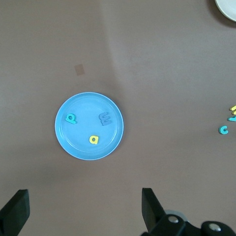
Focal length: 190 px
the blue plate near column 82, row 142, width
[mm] 199 millimetres
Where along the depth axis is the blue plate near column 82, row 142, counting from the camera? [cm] 57.3 centimetres
